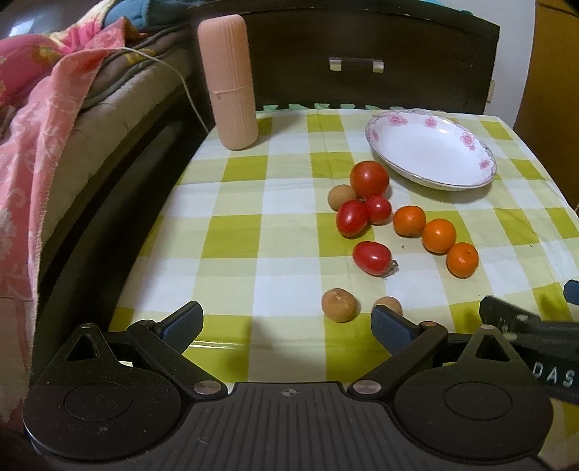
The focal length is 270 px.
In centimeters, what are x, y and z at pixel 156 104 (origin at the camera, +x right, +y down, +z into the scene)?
(-19.1, -20.2, 31.8)

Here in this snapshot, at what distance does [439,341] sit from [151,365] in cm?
9.5

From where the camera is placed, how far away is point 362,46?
349mm

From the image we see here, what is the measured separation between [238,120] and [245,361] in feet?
0.946

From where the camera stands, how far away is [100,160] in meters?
0.219

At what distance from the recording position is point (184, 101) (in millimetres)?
394

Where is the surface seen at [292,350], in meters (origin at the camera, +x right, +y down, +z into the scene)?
(0.003, 0.078, 0.192)

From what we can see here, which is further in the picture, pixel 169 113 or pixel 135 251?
pixel 169 113

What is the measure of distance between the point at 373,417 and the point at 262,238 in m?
0.222

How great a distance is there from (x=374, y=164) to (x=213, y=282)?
0.198 metres

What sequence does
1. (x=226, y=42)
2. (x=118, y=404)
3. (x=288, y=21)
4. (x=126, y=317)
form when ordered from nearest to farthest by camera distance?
(x=118, y=404) → (x=126, y=317) → (x=226, y=42) → (x=288, y=21)

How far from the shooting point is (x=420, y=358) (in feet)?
0.233

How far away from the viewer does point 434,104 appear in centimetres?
40.8

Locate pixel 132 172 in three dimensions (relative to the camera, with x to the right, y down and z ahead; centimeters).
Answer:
(-18.4, -8.5, 27.2)

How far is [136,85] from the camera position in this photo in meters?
0.254

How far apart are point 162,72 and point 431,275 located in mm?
428

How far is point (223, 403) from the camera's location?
0.054 meters

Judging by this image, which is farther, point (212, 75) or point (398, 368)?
point (212, 75)

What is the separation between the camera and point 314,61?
1.252 ft

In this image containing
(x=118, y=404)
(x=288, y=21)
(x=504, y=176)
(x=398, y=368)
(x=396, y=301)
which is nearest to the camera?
(x=118, y=404)

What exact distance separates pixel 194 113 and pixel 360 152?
11.89 inches

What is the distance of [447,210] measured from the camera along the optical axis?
0.272 metres

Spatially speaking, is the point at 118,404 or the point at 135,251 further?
the point at 135,251
